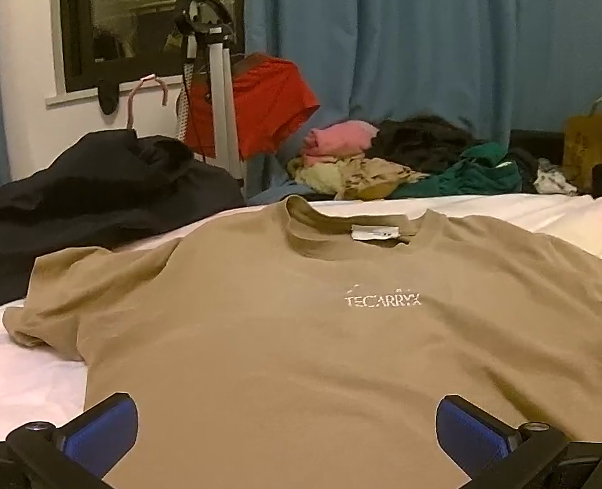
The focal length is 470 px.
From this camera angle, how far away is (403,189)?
124.4 cm

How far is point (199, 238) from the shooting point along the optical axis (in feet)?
1.579

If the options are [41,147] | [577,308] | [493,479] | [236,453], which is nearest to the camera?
[493,479]

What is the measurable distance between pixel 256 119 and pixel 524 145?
1.124m

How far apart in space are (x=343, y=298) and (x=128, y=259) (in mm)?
222

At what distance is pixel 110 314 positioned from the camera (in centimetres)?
37.2

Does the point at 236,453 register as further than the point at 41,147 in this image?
No

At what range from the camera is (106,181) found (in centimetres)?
48.4

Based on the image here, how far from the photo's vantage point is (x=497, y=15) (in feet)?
5.096

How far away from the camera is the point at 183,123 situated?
1189 millimetres

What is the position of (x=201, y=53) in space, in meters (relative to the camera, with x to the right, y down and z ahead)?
(-0.239, -0.473, 1.058)

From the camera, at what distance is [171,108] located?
1.678 meters

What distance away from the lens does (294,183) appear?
4.697 ft

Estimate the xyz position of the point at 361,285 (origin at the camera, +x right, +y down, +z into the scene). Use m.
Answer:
(0.052, 0.035, 0.393)

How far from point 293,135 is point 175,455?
4.452 ft

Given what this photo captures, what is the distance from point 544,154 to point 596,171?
25.56 inches

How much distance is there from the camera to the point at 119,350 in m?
0.327

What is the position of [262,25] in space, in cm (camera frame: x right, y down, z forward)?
(-12.3, -74.3, 144.1)

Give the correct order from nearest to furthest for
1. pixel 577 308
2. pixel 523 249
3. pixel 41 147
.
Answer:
pixel 577 308
pixel 523 249
pixel 41 147

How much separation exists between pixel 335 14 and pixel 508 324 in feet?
4.722

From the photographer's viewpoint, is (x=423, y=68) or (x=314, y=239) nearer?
(x=314, y=239)

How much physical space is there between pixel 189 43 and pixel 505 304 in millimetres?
979

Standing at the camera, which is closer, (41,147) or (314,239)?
(314,239)
